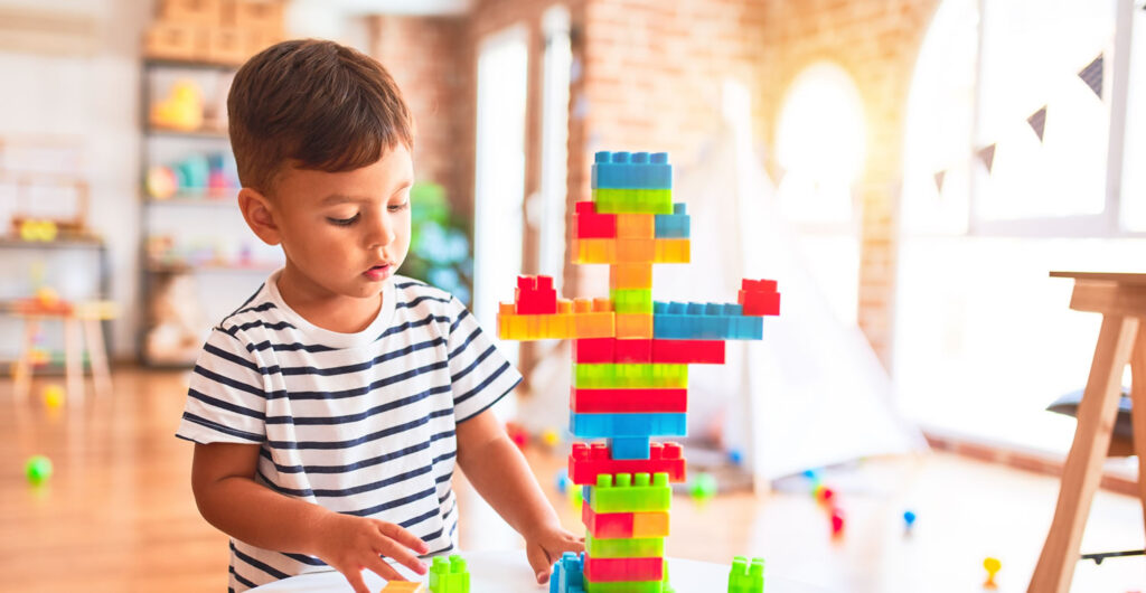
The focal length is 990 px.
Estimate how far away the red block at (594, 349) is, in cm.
66.8
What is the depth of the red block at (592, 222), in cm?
66.5
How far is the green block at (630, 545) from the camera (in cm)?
66.7
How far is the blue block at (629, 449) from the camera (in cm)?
67.9
